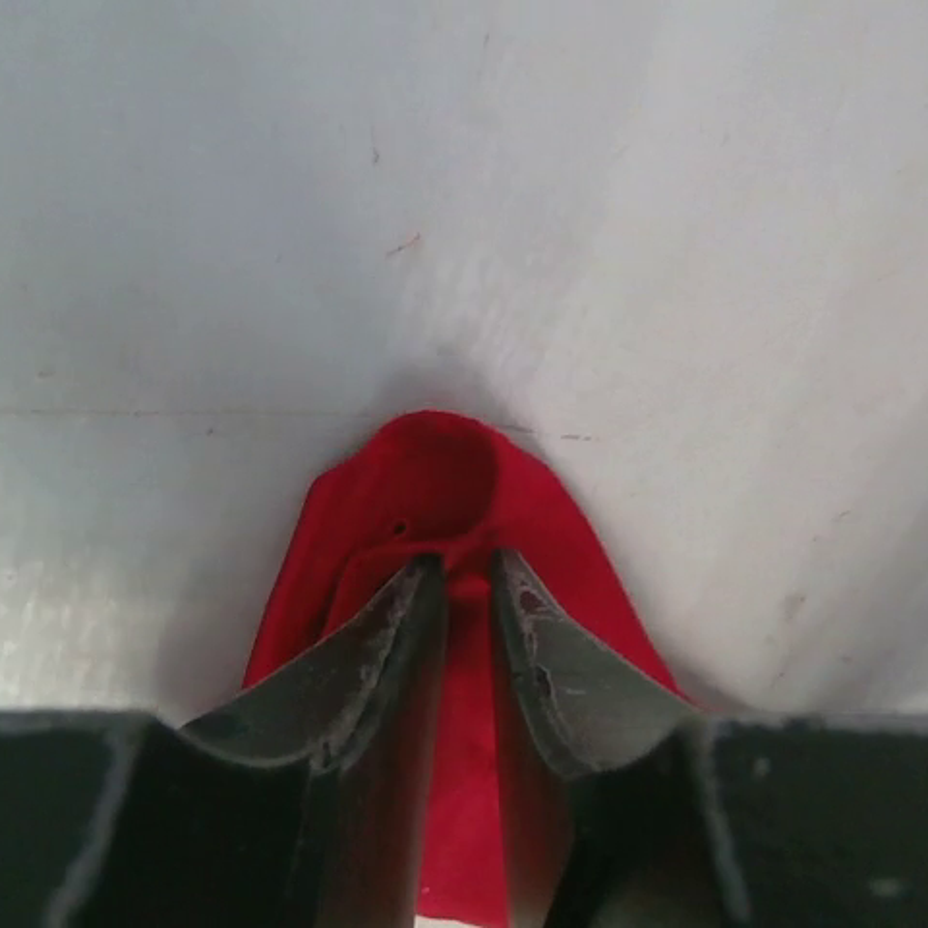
The straight-line distance between the gripper tips and the bunched red cloth @ x=441, y=474 is 1.9 cm.
